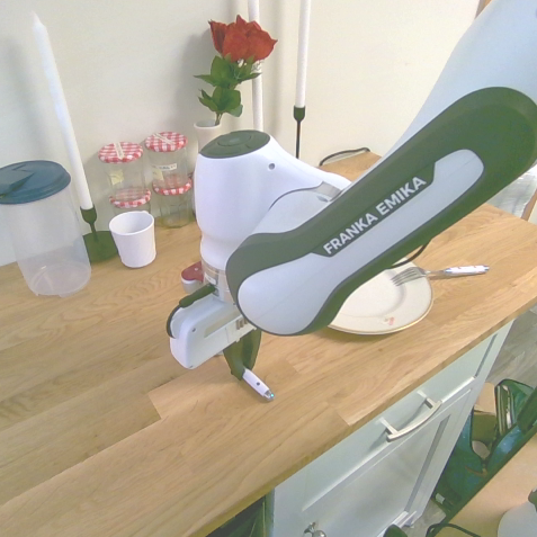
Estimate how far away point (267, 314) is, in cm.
35.5
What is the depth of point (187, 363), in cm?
51.0
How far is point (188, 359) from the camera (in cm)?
50.7
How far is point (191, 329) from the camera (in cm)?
48.6
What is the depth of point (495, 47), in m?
0.26
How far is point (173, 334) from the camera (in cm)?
49.4
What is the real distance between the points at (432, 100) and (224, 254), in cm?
24.8
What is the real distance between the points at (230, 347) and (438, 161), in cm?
38.1
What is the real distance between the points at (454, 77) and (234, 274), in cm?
20.7
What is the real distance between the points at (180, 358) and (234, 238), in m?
0.16
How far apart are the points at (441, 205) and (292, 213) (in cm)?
13.1
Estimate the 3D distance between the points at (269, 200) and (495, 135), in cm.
21.3
